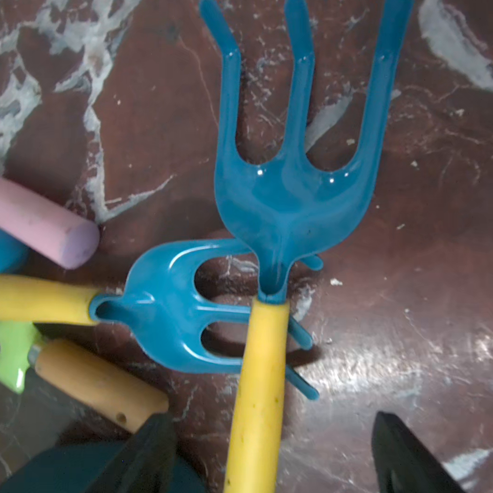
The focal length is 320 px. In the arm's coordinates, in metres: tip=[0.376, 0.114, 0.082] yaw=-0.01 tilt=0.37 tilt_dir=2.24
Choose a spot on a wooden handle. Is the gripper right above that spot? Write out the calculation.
Wooden handle: pixel (127, 401)
Spot straight below the gripper: (304, 332)
Offset right in the image ≈ -0.092 m
Offset up in the image ≈ -0.039 m
Image right, in the arm's axes = (cos(yaw), sin(yaw)) = (cos(-0.01), sin(-0.01)) = (1.000, -0.010)
Image up, in the arm's axes = (-sin(yaw), cos(yaw)) = (0.010, 1.000)
Move = offset right × image right + offset up × image up = -0.092 × (1.000, -0.010) + (-0.039) × (0.010, 1.000) = (-0.092, -0.038) m
New position = tip + move = (0.376, 0.114) + (-0.092, -0.038) = (0.284, 0.076) m
Length of the move = √((-0.092)² + (-0.038)²) = 0.100 m
Lined up (within 0.02 m)? 0.100 ≥ 0.02, so no
